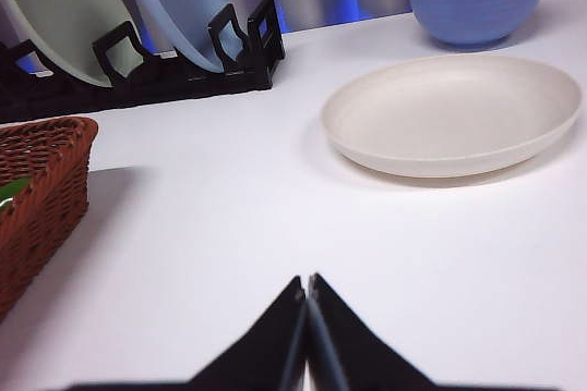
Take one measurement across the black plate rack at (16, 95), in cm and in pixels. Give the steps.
Physical size ≈ 9.4 cm
Edge pixels: (110, 32), (123, 107)
Size in pixels = √((123 − 110)² + (107 − 32)²) = 76 px
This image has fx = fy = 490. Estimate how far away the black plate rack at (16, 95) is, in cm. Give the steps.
Distance from the camera = focal length × physical size / size in pixels = 490 × 9.4 / 76 = 60.6 cm
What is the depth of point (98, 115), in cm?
60.1
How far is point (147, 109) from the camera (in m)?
0.589
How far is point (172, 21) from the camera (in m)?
0.514
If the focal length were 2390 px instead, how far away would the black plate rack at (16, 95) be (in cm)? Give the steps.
Distance from the camera = focal length × physical size / size in pixels = 2390 × 9.4 / 76 = 295.6 cm
